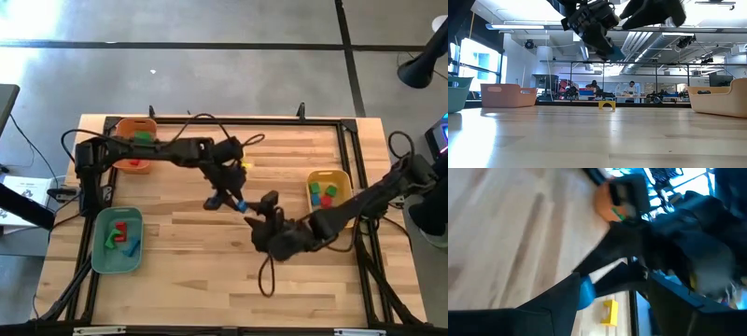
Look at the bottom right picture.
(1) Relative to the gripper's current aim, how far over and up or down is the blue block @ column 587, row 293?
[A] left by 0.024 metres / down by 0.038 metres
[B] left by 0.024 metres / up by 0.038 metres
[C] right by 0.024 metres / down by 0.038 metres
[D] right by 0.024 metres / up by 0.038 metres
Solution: A
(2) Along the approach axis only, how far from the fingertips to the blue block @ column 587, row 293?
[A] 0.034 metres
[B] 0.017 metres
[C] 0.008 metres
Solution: A
